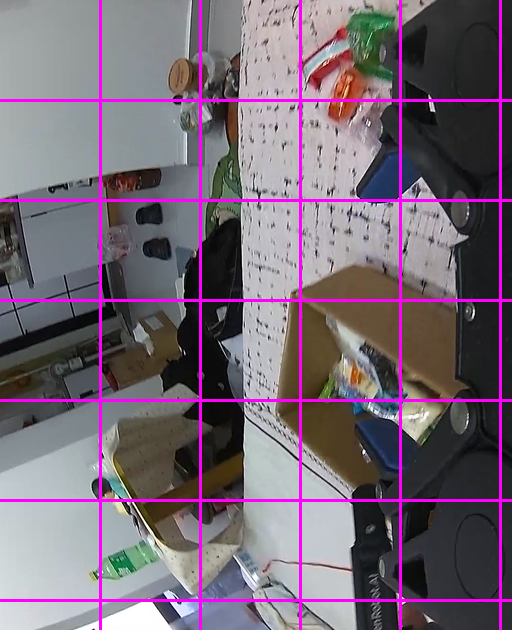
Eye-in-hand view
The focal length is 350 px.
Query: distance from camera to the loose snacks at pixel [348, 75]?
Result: 232 mm
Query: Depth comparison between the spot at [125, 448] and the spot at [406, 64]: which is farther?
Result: the spot at [125, 448]
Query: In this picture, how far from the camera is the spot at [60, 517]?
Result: 1323 mm
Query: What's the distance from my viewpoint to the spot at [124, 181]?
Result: 1503 mm
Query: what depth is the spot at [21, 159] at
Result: 878 mm
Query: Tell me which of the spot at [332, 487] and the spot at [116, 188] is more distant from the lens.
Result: the spot at [116, 188]
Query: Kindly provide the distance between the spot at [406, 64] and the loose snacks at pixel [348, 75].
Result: 218 mm
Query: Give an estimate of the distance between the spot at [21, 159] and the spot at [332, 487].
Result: 1240 mm
